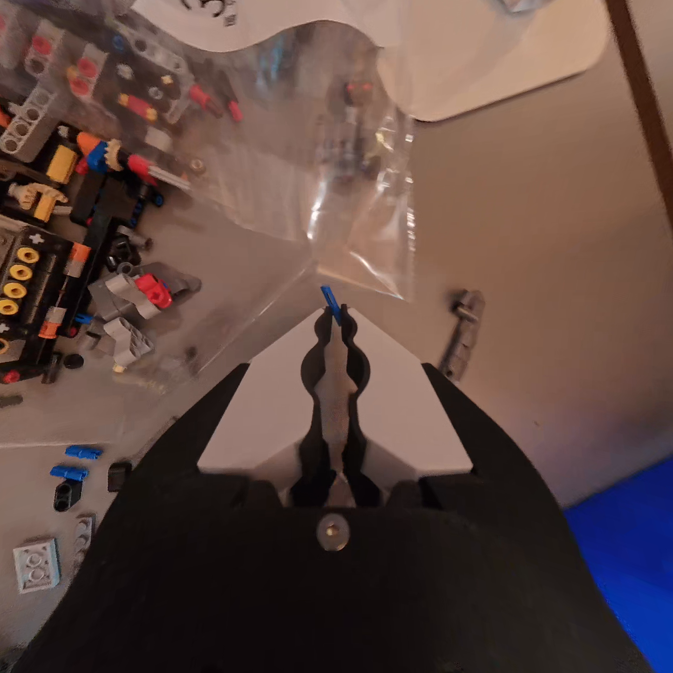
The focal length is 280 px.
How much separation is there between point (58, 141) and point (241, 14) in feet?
0.348

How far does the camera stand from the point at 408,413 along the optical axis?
7.7cm

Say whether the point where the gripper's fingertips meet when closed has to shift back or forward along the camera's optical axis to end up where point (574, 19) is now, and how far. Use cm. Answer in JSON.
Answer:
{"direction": "forward", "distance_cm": 3.5}

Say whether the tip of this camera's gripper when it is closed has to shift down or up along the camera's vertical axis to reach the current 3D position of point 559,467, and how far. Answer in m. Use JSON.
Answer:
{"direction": "down", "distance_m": 0.110}

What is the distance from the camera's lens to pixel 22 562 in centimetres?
14.7

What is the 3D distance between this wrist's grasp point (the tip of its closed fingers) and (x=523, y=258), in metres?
0.139

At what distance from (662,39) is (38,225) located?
419mm

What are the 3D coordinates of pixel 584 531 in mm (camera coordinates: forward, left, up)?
(182, -159, -126)

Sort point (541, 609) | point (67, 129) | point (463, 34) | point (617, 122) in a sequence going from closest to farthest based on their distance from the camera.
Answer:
1. point (541, 609)
2. point (67, 129)
3. point (463, 34)
4. point (617, 122)

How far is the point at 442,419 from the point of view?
0.247 ft

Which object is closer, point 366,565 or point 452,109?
point 366,565

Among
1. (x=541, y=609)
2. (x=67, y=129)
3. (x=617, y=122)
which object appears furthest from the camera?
(x=617, y=122)

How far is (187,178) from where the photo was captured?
0.151 metres

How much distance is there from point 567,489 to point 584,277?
0.153 meters

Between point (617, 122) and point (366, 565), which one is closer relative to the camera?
point (366, 565)

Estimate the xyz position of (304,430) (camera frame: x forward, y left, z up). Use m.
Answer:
(0.072, 0.008, -0.024)

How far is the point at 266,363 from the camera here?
9.4 cm

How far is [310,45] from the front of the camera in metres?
0.152

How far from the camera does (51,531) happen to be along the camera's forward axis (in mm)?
152

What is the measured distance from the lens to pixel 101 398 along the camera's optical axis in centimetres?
15.4

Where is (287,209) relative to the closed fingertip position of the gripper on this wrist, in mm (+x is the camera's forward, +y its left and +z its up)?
(14, 29, 60)

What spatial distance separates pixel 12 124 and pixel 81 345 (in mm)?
97

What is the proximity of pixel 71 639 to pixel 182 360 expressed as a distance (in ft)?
0.438

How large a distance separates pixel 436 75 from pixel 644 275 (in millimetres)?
206

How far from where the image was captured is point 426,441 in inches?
2.74

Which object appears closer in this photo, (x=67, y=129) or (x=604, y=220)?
(x=67, y=129)

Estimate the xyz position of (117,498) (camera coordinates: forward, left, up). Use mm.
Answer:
(58, 45, -33)
